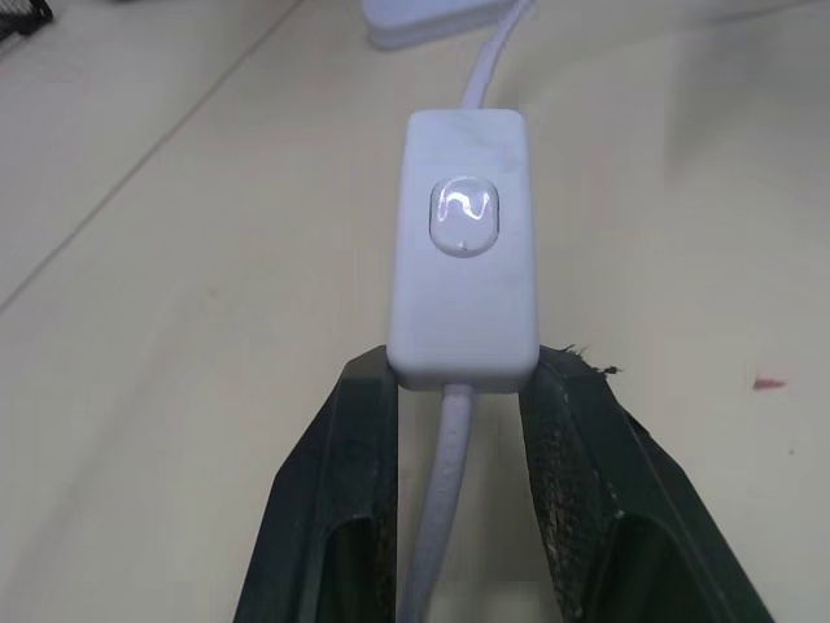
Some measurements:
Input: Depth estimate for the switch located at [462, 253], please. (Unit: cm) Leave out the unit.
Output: 8.5
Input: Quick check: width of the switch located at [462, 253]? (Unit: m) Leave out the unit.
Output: 0.012
